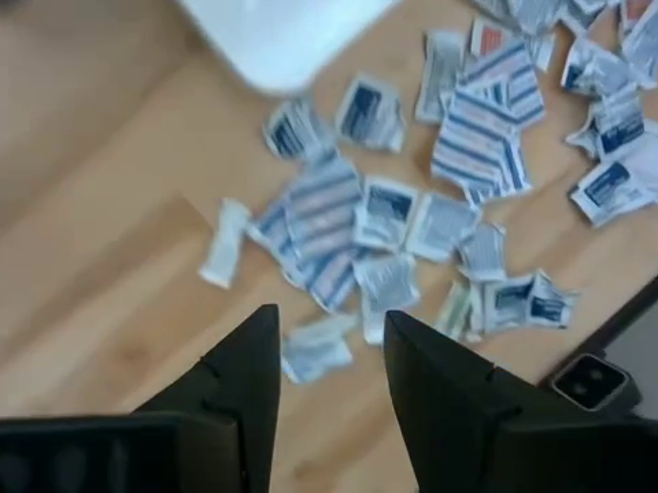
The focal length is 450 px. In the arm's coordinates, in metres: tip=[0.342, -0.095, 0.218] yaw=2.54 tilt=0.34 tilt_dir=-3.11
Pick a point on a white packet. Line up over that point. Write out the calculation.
White packet: pixel (221, 264)
Spot straight below the gripper: (232, 235)
Gap right in the image ~ -0.007 m
Gap up in the image ~ -0.021 m
Image right, in the arm's axes = (cos(yaw), sin(yaw)) = (cos(2.54), sin(2.54)) = (-0.824, 0.566)
Image up, in the arm's axes = (-sin(yaw), cos(yaw)) = (-0.566, -0.824)
Move = gap right * image right + gap up * image up = -0.007 * (-0.824, 0.566) + (-0.021) * (-0.566, -0.824) = (0.018, 0.013) m
Goal = tip + move = (0.342, -0.095) + (0.018, 0.013) = (0.360, -0.082) m
Length of the move = sqrt(0.018**2 + 0.013**2) = 0.022 m
Already lined up (within 0.02 m)? 0.022 >= 0.02, so no
